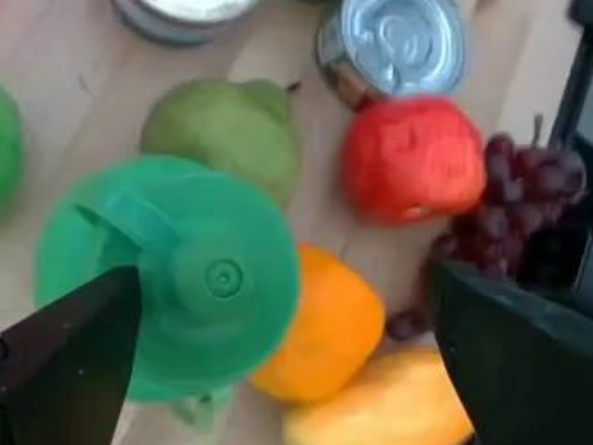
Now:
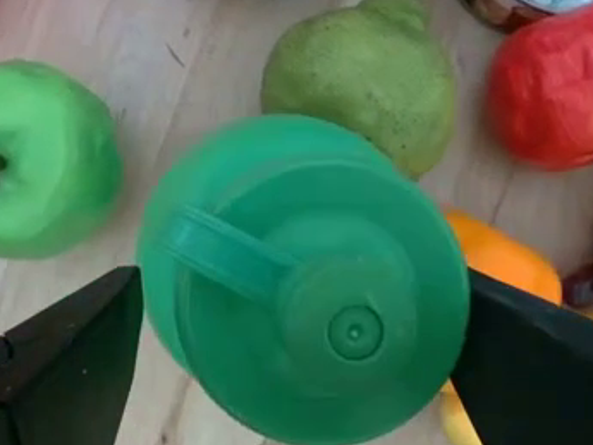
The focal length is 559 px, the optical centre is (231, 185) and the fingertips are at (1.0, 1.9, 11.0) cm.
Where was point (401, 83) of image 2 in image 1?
[256, 147]
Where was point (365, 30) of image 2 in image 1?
[237, 101]
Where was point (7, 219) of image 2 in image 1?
out of view
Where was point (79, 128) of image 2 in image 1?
out of view
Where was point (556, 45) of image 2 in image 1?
[392, 119]
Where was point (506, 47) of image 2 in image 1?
[356, 122]
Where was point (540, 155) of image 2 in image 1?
[376, 206]
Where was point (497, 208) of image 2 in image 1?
[343, 253]
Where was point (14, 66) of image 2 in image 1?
out of view
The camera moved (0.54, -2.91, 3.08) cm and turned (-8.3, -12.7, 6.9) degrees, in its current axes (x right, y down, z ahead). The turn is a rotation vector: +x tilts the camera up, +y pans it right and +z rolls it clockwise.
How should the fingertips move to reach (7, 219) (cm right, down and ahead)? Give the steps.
Match in image 1: out of view, so can't triangulate
Depth: about 18.7 cm
Right of the camera = (x - centre x) * depth / focal length = (7 - 231) * 18.7 / 559 = -7.5 cm
Down from the camera = (y - centre y) * depth / focal length = (219 - 185) * 18.7 / 559 = 1.1 cm
From the fingertips = (right, down, depth) - fingertips = (-7.5, 1.1, 18.7) - (1.0, 1.9, 11.0) = (-8.5, -0.8, 7.7) cm
If I closed now, would that point be between the fingertips? no
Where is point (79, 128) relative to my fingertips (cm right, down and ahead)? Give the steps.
Match in image 1: out of view, so can't triangulate
Depth: about 19.3 cm
Right of the camera = (x - centre x) * depth / focal length = (79 - 231) * 19.3 / 559 = -5.2 cm
Down from the camera = (y - centre y) * depth / focal length = (128 - 185) * 19.3 / 559 = -2.0 cm
From the fingertips = (right, down, depth) - fingertips = (-5.2, -2.0, 19.3) - (1.0, 1.9, 11.0) = (-6.2, -3.9, 8.3) cm
If I closed now, would that point be between the fingertips? no
